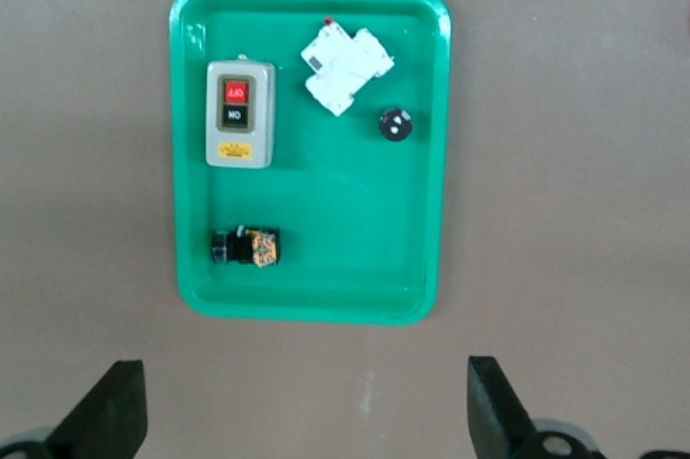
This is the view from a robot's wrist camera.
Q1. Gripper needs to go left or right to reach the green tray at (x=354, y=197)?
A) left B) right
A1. B) right

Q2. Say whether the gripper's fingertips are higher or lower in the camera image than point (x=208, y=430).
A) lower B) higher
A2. B) higher

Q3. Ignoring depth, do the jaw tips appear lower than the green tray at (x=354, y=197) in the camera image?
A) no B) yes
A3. B) yes

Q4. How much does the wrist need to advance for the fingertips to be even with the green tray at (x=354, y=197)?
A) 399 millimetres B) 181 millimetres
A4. A) 399 millimetres

